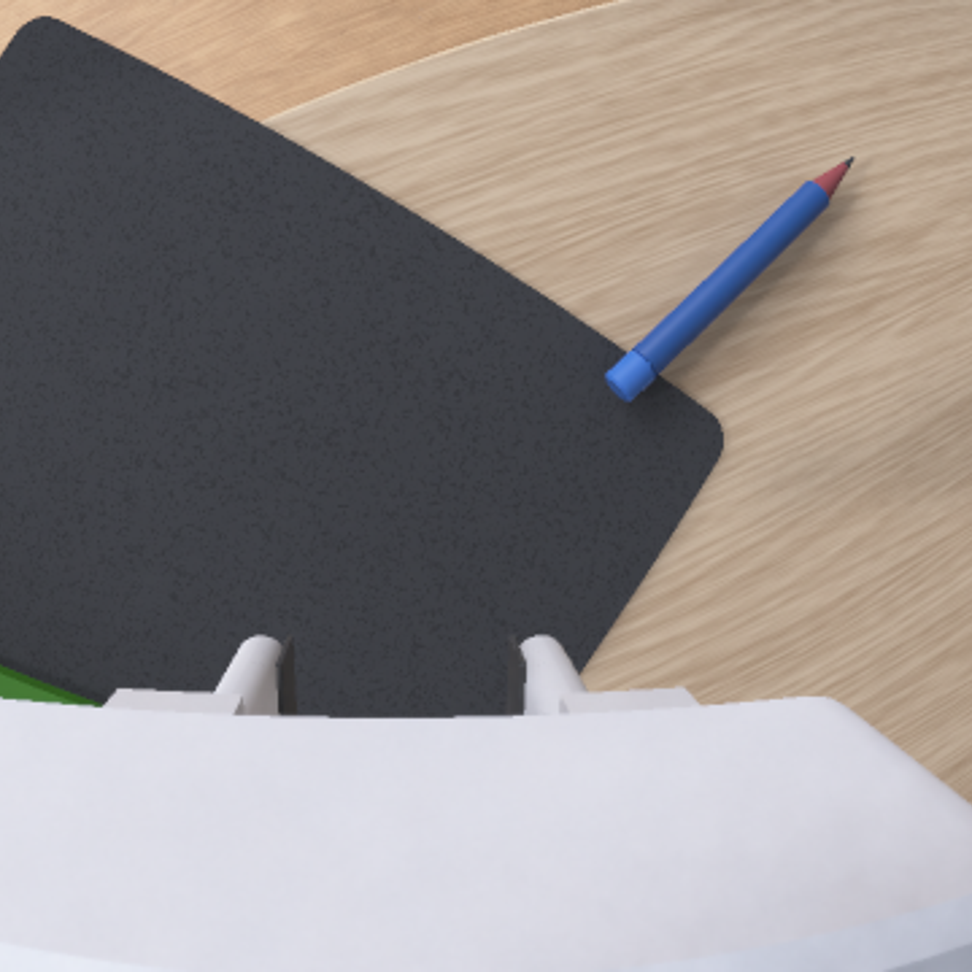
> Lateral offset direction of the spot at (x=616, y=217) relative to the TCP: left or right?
right
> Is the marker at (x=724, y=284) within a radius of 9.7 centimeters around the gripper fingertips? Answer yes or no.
no
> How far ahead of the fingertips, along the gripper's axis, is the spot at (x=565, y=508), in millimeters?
99 millimeters
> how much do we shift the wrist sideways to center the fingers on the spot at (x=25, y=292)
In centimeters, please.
12.9 centimeters to the left
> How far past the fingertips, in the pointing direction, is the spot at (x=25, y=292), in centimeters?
9.5 centimeters
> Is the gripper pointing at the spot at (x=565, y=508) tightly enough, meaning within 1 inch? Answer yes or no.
no
